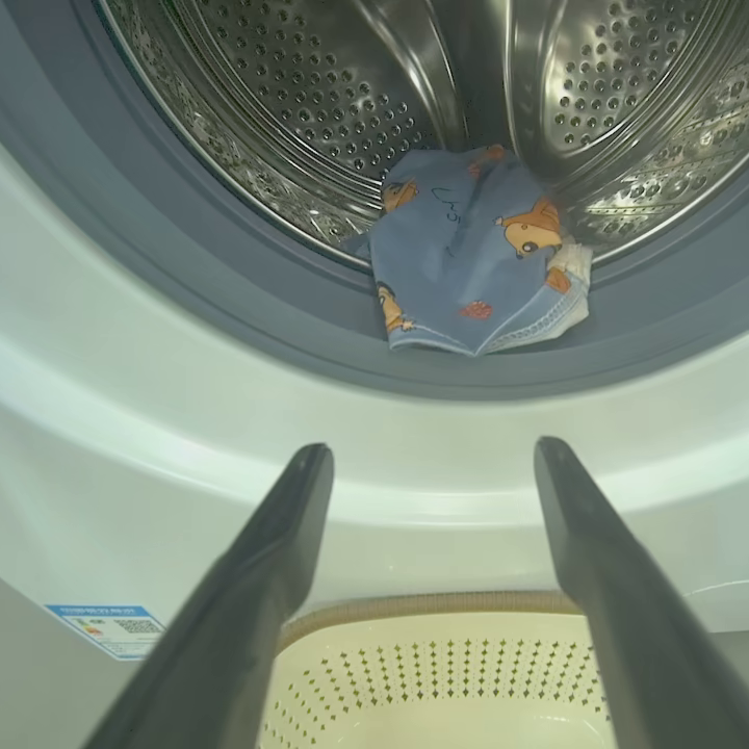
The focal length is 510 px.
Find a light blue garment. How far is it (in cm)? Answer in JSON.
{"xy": [502, 308], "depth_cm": 21.0}
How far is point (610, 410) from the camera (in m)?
0.227
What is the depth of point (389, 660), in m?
0.324
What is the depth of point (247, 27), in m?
0.397
